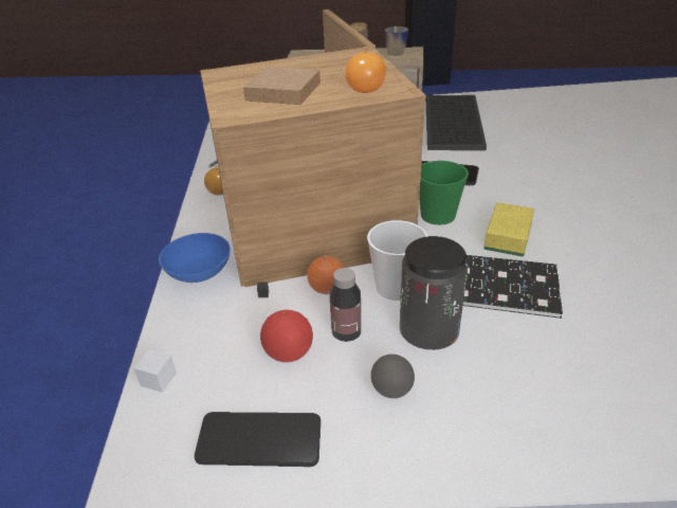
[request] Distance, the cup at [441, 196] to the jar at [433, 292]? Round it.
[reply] about 32 cm
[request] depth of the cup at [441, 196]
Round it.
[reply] about 101 cm
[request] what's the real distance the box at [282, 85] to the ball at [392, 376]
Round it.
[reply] about 44 cm
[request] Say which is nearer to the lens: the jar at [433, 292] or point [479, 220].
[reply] the jar at [433, 292]
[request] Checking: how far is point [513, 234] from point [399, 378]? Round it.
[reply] about 38 cm
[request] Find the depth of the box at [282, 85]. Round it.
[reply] about 82 cm
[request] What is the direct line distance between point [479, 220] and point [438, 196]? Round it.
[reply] about 11 cm
